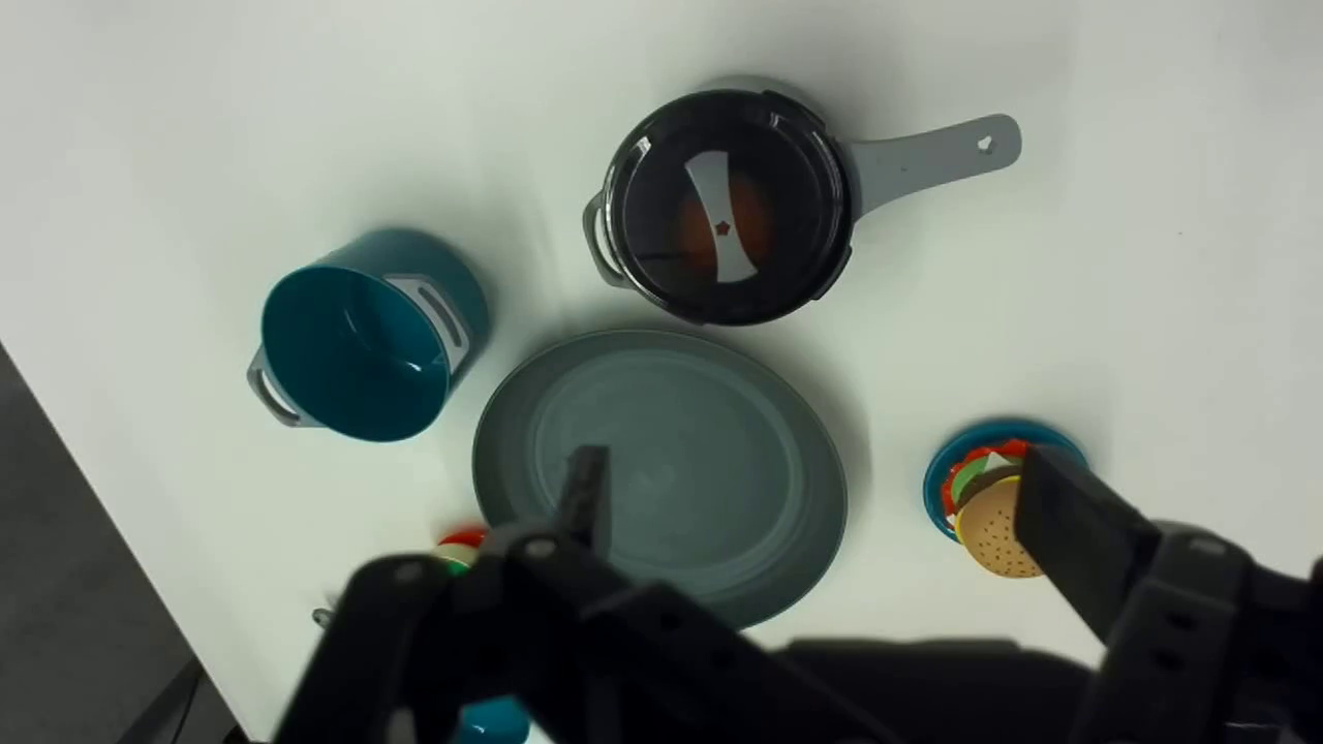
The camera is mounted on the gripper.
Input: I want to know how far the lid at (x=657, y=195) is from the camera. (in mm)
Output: I'd estimate 345 millimetres.
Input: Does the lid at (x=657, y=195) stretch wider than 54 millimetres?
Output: yep
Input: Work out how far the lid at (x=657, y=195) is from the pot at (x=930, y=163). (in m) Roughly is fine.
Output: Roughly 0.12 metres.
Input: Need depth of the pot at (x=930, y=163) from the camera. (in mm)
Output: Depth: 336 millimetres.
